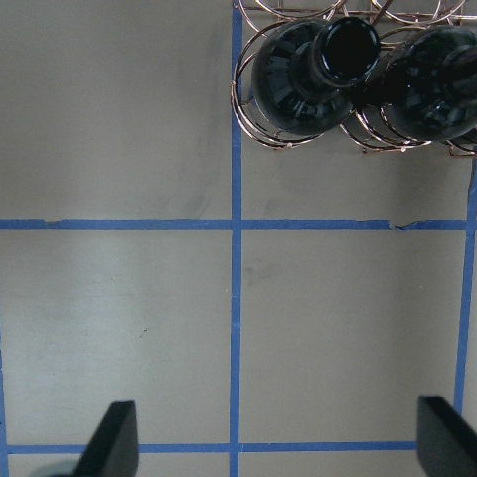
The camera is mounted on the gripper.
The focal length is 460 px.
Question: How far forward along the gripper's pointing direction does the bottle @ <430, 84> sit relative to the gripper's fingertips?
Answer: 13.2 cm.

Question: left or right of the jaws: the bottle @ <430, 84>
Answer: Right.

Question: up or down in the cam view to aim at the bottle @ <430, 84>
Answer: Up.

